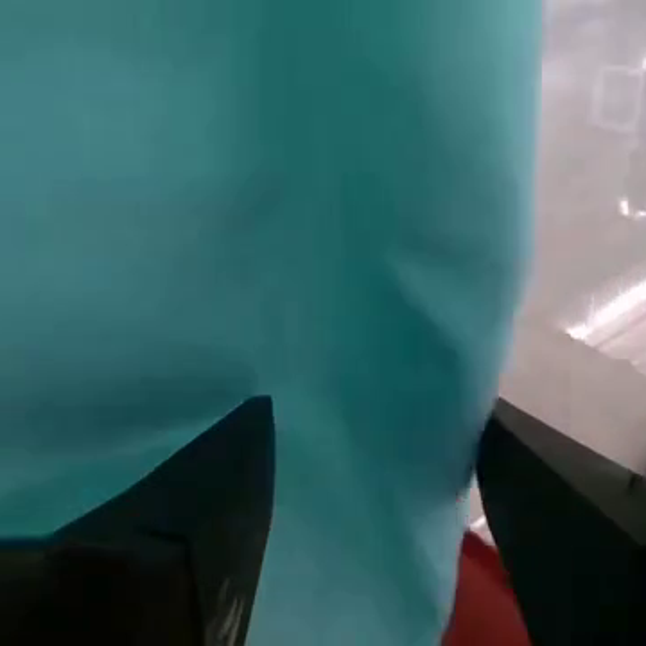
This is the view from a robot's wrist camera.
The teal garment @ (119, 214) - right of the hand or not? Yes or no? no
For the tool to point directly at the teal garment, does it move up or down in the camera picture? up
